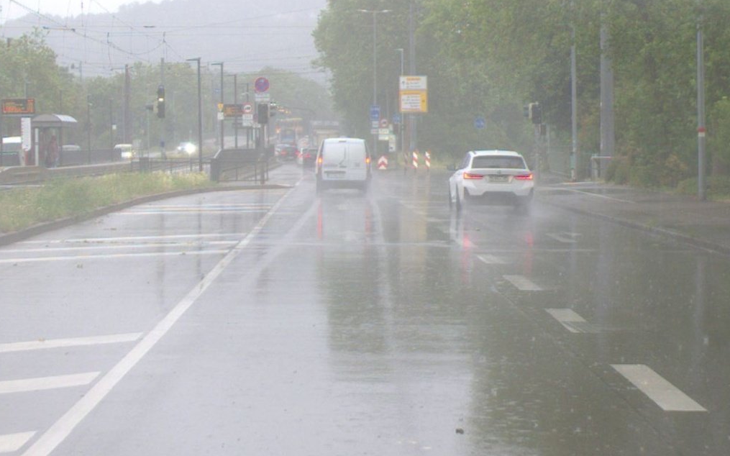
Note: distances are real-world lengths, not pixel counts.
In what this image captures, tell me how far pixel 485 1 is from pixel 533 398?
300cm

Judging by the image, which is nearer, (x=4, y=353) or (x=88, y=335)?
(x=4, y=353)

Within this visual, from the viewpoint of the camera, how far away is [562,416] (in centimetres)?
1862

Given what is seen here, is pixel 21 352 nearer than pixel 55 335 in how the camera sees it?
Yes

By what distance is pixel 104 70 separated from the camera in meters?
18.6

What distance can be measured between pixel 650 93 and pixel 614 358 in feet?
6.59

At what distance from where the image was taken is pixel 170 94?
1865cm

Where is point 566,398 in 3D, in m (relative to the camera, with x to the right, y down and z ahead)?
(1.52, 1.28, 18.58)

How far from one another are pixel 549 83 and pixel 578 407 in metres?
2.44

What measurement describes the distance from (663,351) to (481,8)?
9.54ft

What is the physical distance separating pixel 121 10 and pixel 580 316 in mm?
4131

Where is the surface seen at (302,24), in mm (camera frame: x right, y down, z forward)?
(-474, -1531, 18627)

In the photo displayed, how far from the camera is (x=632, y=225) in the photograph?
1862cm

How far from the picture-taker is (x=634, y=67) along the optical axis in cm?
1855

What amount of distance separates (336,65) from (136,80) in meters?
1.54

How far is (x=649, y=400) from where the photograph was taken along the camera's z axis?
18541mm

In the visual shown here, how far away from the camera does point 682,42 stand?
60.9 feet

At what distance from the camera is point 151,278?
61.9 ft

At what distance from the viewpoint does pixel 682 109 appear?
18623 mm

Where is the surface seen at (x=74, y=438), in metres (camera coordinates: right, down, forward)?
(-1.52, 1.09, 12.95)
